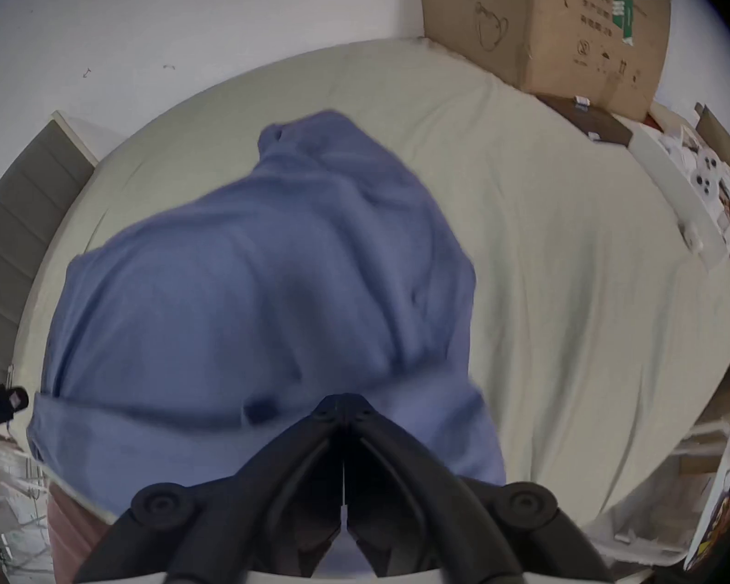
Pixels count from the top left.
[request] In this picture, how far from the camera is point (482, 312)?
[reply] 7.5 in.
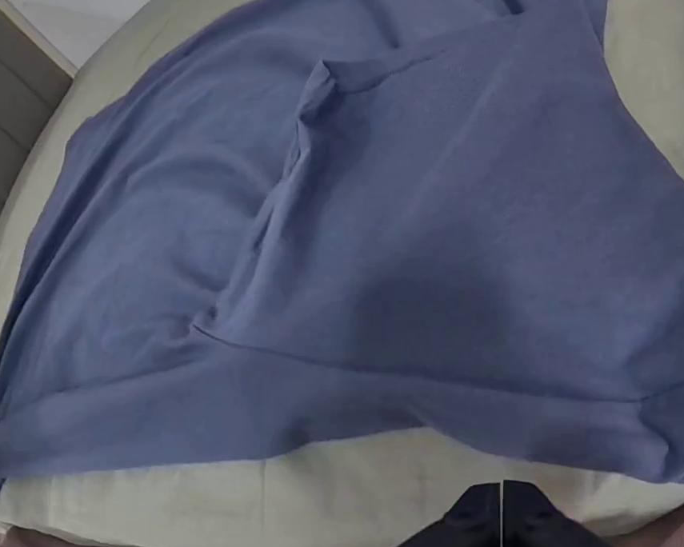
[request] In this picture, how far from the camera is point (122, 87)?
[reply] 24.4 in.
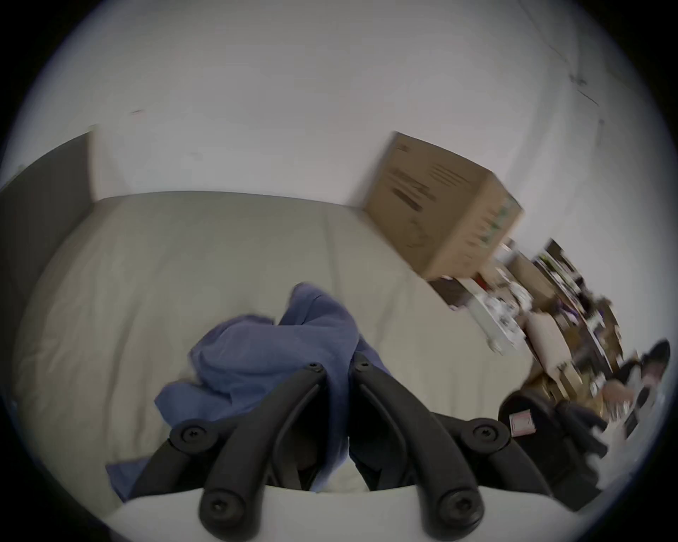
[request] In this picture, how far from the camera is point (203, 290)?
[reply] 15.6 in.
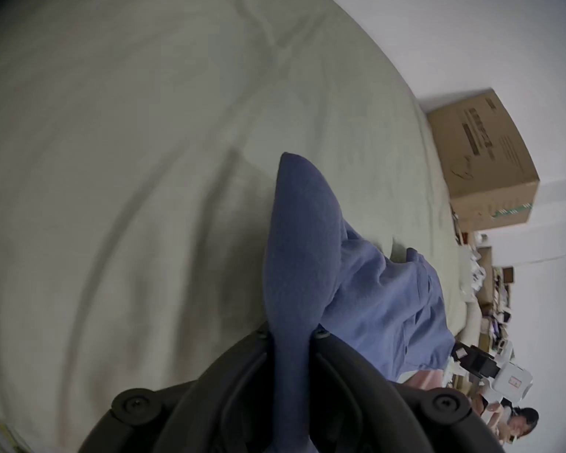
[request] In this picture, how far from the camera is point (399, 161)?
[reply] 14.1 in.
